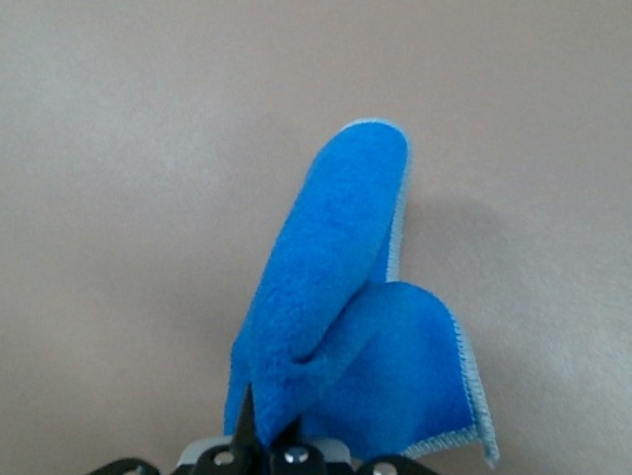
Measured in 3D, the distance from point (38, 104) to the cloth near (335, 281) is 12.6in.
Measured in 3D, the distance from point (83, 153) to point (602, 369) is 12.8in.
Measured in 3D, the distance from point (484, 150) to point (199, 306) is 7.0in.
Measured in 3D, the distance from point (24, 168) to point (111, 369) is 6.2in.
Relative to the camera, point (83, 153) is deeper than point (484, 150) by 3.0in.
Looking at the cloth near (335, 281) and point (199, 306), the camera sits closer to the cloth near (335, 281).
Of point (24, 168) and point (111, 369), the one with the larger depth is point (24, 168).
